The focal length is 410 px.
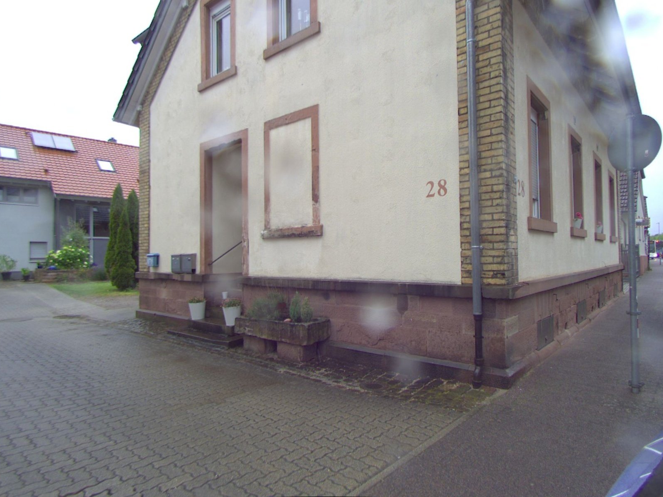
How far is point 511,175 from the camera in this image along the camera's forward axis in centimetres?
489

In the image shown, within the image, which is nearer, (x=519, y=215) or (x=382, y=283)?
(x=519, y=215)

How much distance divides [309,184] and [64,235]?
70.1 ft

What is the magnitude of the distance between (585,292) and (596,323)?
629mm

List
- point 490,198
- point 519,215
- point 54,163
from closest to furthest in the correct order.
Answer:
point 490,198, point 519,215, point 54,163

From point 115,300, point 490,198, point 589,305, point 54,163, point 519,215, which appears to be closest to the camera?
point 490,198

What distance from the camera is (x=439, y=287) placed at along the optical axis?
515 cm

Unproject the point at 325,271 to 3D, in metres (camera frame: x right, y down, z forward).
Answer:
(-0.09, 0.35, 6.51)

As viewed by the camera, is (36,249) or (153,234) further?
(36,249)

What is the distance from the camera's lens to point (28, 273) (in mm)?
24345

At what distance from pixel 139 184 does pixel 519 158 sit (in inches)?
360

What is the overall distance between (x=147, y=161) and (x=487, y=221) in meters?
8.70

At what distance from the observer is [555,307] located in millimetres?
6355

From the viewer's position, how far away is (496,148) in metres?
4.75

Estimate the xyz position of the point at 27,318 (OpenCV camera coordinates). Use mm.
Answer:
(-7986, 1766, 10732)

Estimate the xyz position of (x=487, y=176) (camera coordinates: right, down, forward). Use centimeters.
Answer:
(183, -82, 485)

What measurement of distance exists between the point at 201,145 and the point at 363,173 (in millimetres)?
4420

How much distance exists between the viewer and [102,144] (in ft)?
102

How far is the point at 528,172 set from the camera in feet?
18.3

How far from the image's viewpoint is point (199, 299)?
8.40m

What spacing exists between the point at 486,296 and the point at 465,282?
0.28m

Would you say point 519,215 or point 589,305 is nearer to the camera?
point 519,215

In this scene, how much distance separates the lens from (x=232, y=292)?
901 centimetres
